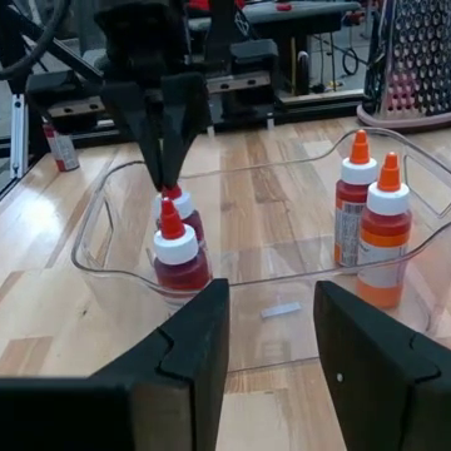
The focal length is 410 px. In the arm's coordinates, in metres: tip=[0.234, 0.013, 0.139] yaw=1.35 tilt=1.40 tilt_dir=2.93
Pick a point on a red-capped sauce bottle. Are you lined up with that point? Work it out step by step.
Red-capped sauce bottle: pixel (179, 257)
Going straight down, the gripper lands: below the picture
Offset right in the picture ≈ -0.051 m
Offset up in the picture ≈ 0.124 m
Picture right, in the arm's axes = (cos(yaw), sin(yaw)) = (cos(1.35), sin(1.35)) = (0.219, 0.976)
Picture up, in the arm's axes = (-sin(yaw), cos(yaw)) = (-0.976, 0.219)
Move = offset right · picture right + offset up · picture up = -0.051 · (0.219, 0.976) + 0.124 · (-0.976, 0.219) = (-0.132, -0.023) m
Target = tip + move = (0.234, 0.013) + (-0.132, -0.023) = (0.102, -0.010) m
Distance to move = √((-0.132)² + (-0.023)²) = 0.134 m
Lined up (within 0.02 m)? 0.134 ≥ 0.02, so no
